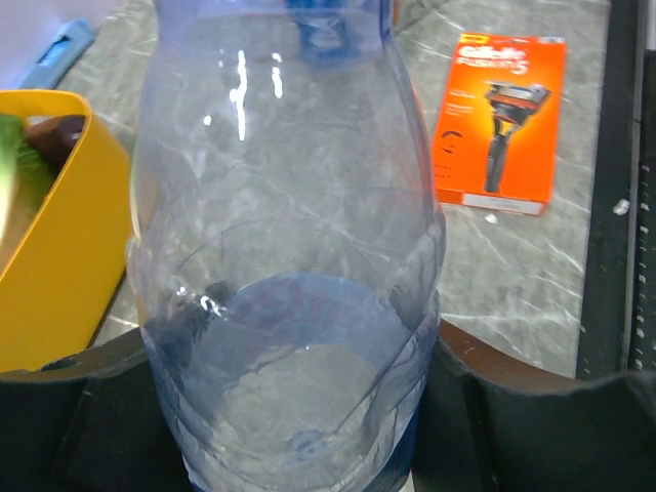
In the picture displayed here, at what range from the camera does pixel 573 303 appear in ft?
0.965

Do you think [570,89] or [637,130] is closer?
[637,130]

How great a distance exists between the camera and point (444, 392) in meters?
0.081

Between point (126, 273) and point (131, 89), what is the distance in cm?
28.4

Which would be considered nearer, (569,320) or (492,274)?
(569,320)

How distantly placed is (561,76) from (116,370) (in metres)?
0.418

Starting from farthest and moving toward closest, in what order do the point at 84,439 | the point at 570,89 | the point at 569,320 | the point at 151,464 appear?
the point at 570,89
the point at 569,320
the point at 151,464
the point at 84,439

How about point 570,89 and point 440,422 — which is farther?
point 570,89

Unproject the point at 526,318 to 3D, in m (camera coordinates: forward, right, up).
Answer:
(0.297, 0.149, -0.052)

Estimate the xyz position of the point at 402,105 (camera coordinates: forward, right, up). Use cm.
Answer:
(39.7, 7.5, 14.2)

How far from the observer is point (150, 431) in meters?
0.083

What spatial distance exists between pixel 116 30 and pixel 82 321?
1.625 feet

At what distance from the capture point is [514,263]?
0.317 meters

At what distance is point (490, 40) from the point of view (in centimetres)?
40.7

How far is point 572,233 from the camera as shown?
317 mm

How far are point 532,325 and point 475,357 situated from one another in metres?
0.245

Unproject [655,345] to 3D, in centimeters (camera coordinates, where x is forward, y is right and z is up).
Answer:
(27.0, 22.3, -6.6)

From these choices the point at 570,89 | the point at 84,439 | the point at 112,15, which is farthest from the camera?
the point at 112,15

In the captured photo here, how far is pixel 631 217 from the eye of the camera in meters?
0.315

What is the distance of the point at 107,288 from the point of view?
0.375 m

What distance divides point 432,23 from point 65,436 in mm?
519

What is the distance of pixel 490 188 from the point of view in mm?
325
